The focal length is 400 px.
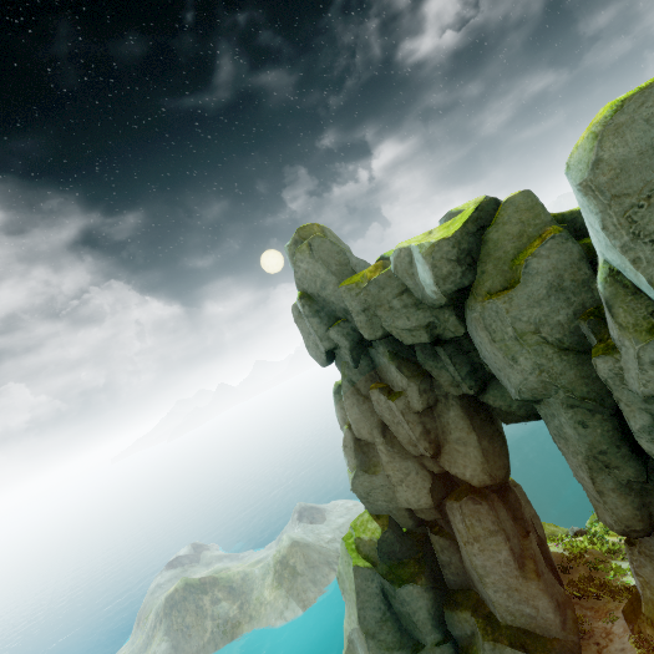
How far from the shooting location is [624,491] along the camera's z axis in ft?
32.1

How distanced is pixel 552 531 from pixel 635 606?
15.7m

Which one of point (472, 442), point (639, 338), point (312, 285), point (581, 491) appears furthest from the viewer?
point (581, 491)

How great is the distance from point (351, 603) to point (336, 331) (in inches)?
487

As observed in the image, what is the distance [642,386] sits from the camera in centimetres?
742

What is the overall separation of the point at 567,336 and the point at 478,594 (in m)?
13.2

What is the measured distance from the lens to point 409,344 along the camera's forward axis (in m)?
13.8

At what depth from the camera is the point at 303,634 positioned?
4068 centimetres

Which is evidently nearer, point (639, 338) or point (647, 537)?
point (639, 338)

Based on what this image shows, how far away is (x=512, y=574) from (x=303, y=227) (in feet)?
55.5

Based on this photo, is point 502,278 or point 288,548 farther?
point 288,548

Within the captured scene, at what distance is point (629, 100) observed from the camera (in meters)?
6.65

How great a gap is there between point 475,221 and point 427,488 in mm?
11298

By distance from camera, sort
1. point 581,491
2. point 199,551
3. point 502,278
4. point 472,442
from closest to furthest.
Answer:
point 502,278 → point 472,442 → point 581,491 → point 199,551

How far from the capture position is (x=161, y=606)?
48.7 m

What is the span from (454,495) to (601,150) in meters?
14.1

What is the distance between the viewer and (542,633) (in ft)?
48.4

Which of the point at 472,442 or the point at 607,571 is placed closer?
the point at 472,442

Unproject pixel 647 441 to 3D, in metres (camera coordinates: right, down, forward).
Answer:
(6.50, 2.35, 8.16)

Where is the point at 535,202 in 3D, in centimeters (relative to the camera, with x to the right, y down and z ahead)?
(544, -324, 1074)

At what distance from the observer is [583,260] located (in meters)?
9.74

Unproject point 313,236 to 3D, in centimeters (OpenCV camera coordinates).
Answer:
(-60, -390, 1743)

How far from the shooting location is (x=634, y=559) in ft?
35.4
